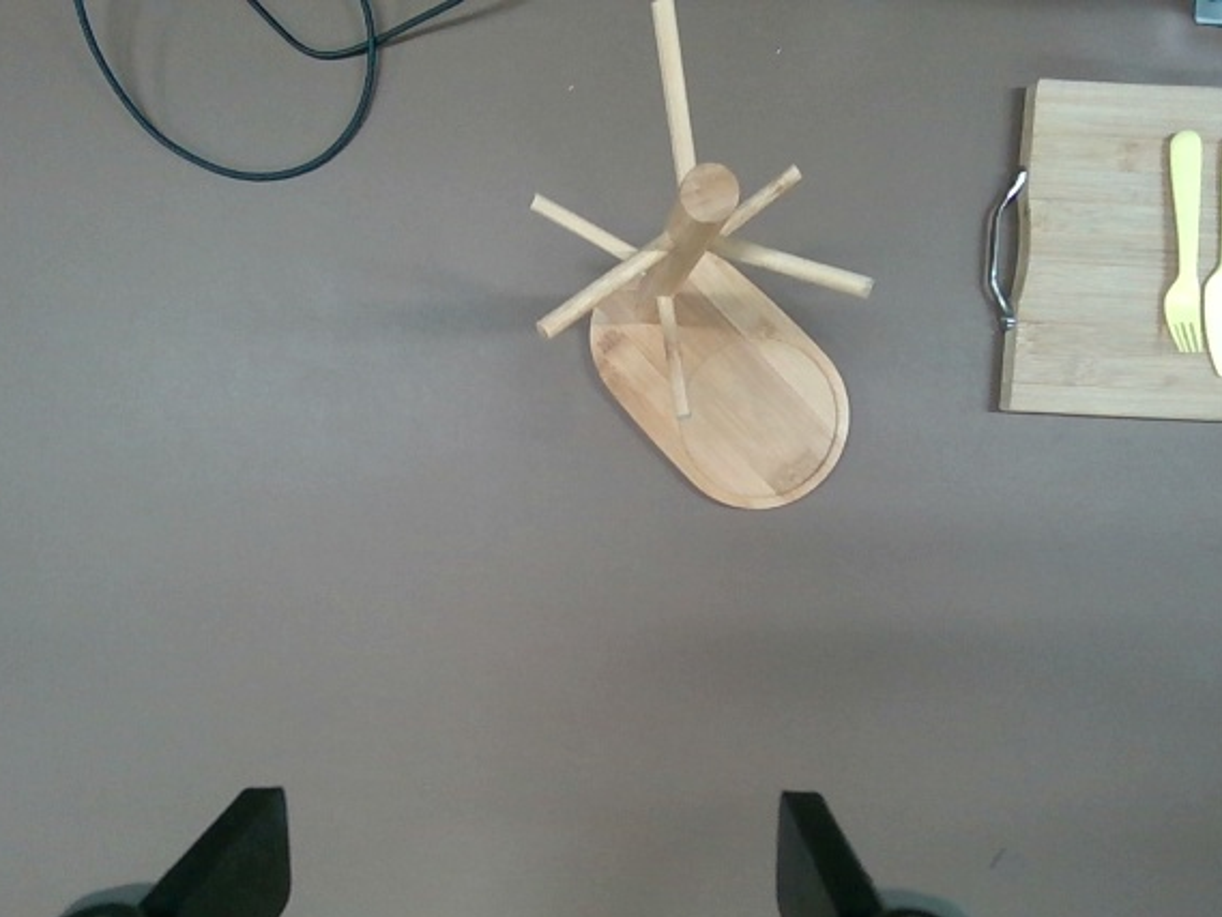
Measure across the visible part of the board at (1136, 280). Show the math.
Real size ≈ 23.8 cm
Edge pixels: (1131, 415), (1145, 86)
Size in the image = √((1145 − 1131)² + (415 − 86)²) = 329 px
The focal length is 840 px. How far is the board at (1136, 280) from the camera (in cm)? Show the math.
Depth = focal length × real size / size in the image = 840 × 23.8 / 329 = 60.8 cm
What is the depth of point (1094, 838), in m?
0.669
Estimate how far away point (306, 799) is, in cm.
65.7
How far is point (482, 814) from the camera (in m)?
0.660
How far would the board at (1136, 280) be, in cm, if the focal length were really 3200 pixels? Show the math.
Depth = focal length × real size / size in the image = 3200 × 23.8 / 329 = 231.5 cm
